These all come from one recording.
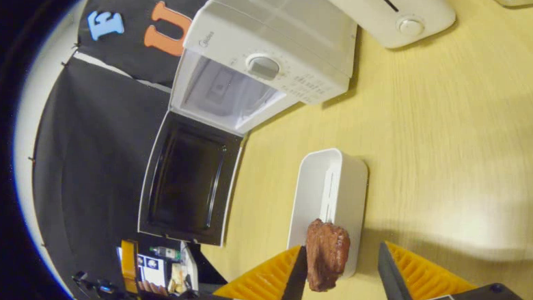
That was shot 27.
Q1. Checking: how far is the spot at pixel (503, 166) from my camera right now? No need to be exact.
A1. 9 cm

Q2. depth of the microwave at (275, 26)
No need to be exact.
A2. 24 cm

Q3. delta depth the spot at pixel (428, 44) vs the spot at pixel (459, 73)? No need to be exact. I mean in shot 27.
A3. 5 cm

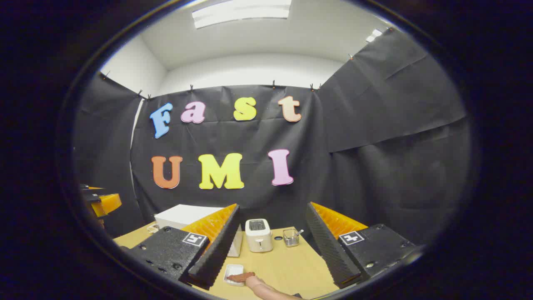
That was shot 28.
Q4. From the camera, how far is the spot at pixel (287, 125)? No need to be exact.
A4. 111 cm

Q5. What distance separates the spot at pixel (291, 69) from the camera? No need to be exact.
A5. 166 cm

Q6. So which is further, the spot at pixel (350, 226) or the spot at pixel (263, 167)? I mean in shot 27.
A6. the spot at pixel (263, 167)

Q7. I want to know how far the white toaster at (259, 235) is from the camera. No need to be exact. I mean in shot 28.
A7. 54 cm

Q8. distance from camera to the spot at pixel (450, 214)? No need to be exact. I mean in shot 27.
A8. 13 cm

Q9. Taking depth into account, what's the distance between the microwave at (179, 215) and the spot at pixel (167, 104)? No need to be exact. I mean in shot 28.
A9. 115 cm

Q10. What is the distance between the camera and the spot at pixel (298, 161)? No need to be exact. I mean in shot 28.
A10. 106 cm

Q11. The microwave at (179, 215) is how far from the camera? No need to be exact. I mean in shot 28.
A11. 51 cm

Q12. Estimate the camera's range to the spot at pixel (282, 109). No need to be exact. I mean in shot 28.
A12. 114 cm

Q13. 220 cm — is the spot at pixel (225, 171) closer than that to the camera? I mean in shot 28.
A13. yes

